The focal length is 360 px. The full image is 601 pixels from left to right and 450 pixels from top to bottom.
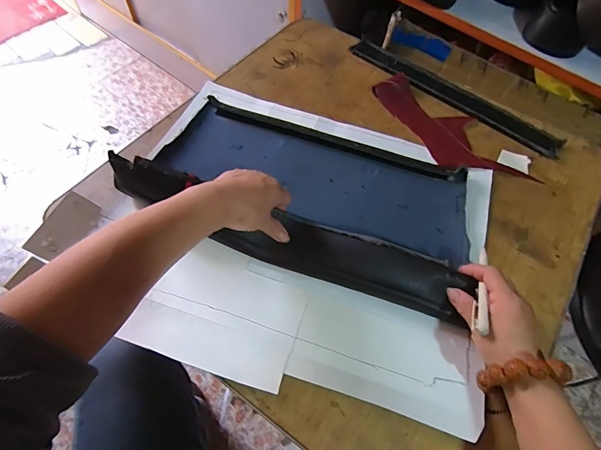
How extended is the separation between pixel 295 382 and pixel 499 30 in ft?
1.988

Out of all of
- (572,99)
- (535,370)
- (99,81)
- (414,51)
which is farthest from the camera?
(99,81)

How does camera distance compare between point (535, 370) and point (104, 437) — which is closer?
point (535, 370)

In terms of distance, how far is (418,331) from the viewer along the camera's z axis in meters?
0.396

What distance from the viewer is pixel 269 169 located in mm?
504

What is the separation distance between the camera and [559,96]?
0.563m

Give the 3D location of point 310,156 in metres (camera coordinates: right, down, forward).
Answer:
(0.014, -0.101, 0.521)

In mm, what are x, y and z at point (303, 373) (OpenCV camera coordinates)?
(3, 153, 366)

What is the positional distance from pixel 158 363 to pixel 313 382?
223 millimetres

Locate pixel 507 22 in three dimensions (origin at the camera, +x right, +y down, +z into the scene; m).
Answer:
(0.333, -0.326, 0.572)

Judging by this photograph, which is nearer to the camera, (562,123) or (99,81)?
(562,123)

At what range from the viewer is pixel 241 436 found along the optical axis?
80.8 cm

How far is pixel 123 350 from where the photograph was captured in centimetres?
43.7

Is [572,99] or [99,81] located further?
[99,81]

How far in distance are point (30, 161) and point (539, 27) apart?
1438 mm

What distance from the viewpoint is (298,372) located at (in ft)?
1.200

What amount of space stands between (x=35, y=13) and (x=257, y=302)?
6.246 ft

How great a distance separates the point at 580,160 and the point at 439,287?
1.162ft

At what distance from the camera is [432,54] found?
0.629m

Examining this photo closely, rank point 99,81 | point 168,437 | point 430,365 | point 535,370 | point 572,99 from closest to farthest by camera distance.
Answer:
point 535,370, point 430,365, point 168,437, point 572,99, point 99,81

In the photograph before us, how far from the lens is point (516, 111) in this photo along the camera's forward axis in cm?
59.6

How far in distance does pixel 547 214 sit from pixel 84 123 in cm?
145.0

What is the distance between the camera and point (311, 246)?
16.99 inches
